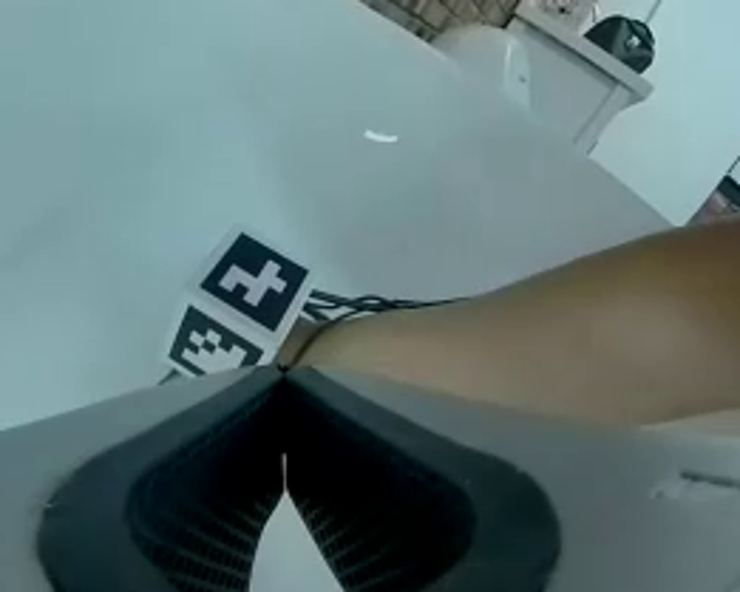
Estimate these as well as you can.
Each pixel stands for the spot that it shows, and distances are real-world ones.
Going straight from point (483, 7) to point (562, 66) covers 37.6 cm.
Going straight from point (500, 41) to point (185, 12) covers 61.9 cm.
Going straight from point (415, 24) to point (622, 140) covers 231.7 cm.
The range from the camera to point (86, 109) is 27.9 cm.
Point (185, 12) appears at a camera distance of 28.4 cm.
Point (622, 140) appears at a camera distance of 249.9 cm.
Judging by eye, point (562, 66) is 119.1 cm from the camera.
